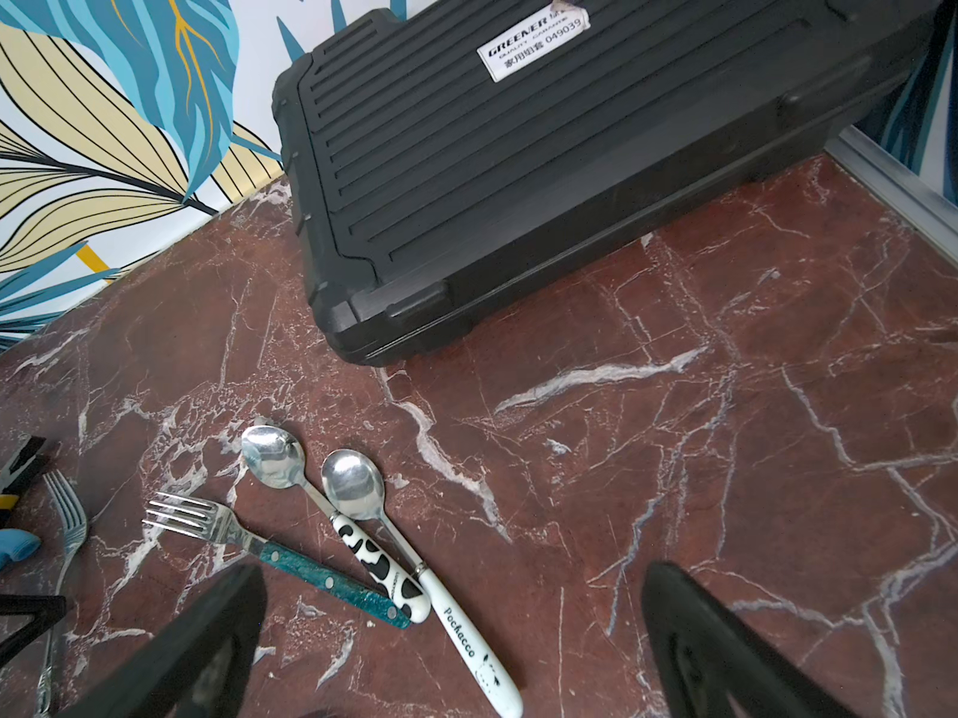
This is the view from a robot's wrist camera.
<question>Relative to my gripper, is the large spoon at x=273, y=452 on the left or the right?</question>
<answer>The large spoon at x=273, y=452 is positioned to the gripper's left.</answer>
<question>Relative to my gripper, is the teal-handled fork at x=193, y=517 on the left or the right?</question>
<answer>The teal-handled fork at x=193, y=517 is positioned to the gripper's left.</answer>
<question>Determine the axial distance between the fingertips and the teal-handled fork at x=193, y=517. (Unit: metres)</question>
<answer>The gripper's remaining advance to be level with the teal-handled fork at x=193, y=517 is 0.166 metres.</answer>
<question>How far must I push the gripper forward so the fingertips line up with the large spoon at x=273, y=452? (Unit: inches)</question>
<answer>The large spoon at x=273, y=452 lies ahead of the gripper tips, along the gripper axis, by 6.4 inches.</answer>
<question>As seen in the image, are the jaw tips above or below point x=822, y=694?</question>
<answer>In the image, the jaw tips are above point x=822, y=694.</answer>
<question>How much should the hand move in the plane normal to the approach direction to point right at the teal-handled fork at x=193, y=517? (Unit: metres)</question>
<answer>To line the gripper up with the teal-handled fork at x=193, y=517 in its own frame, it should move 0.204 metres to the left and 0.162 metres down.</answer>
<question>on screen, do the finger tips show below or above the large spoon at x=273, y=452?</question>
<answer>The finger tips appear below the large spoon at x=273, y=452 in the frame.</answer>
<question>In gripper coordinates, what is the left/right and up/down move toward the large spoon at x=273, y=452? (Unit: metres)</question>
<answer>To center the large spoon at x=273, y=452 on the tool axis, the gripper moves 0.127 metres to the left and 0.100 metres down.</answer>
